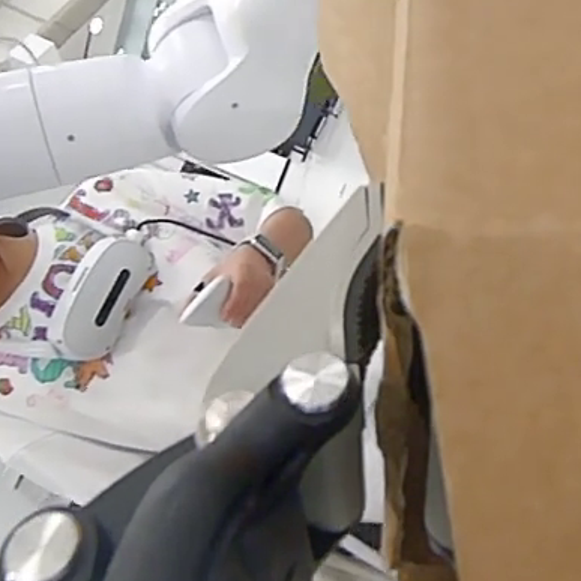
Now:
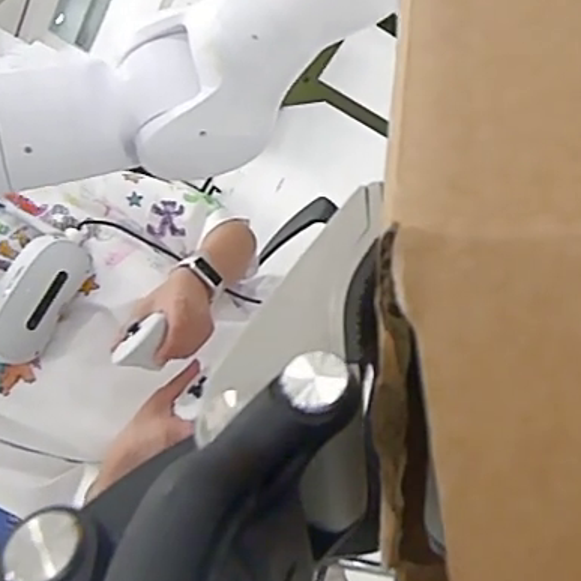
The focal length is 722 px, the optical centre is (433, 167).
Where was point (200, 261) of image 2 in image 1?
[259, 241]
